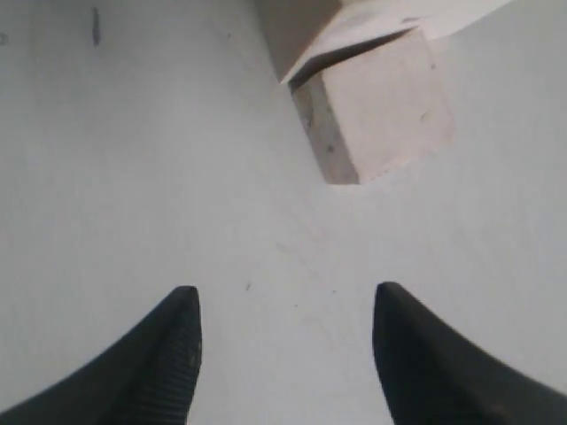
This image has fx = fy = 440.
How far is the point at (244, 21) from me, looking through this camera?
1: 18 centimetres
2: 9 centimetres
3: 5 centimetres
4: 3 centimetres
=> 1: 18 centimetres
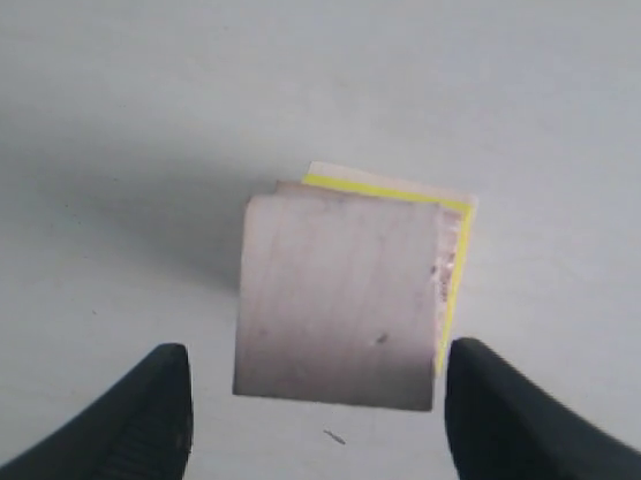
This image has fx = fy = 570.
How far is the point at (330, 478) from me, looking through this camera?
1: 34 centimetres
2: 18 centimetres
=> 1: 34 centimetres
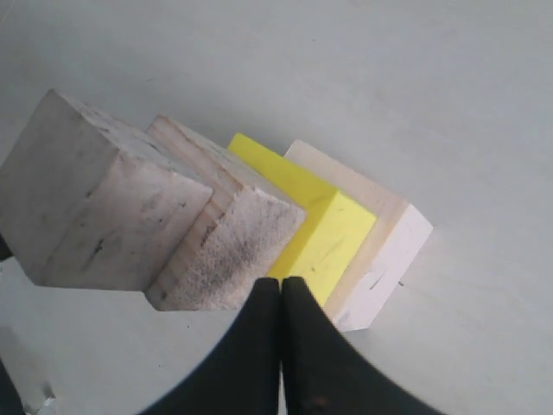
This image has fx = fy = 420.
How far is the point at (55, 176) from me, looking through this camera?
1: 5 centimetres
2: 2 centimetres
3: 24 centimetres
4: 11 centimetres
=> 4: 11 centimetres
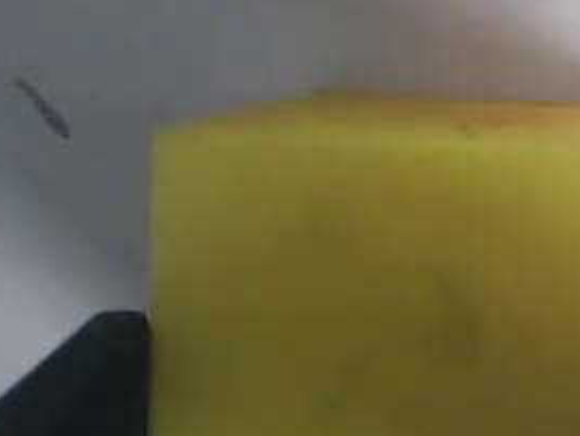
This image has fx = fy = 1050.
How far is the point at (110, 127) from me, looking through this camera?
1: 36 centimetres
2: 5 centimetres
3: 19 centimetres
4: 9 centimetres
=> 3: 19 centimetres
